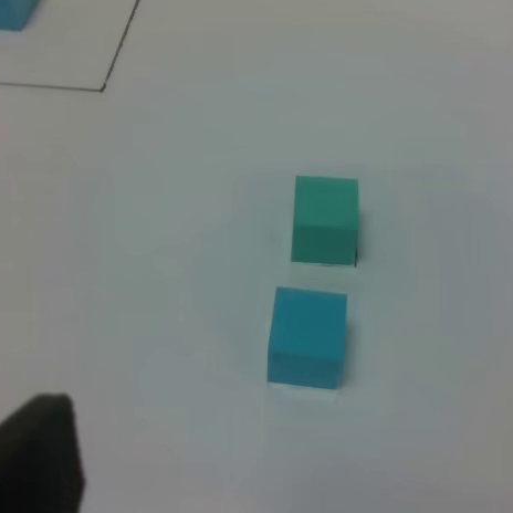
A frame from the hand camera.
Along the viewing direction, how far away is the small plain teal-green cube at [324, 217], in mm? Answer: Approximately 410 mm.
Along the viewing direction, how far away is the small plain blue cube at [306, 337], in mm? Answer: Approximately 358 mm.
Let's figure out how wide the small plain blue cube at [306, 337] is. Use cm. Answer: Approximately 4.1 cm.
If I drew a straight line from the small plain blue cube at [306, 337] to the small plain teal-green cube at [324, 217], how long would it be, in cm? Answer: Approximately 8.5 cm.
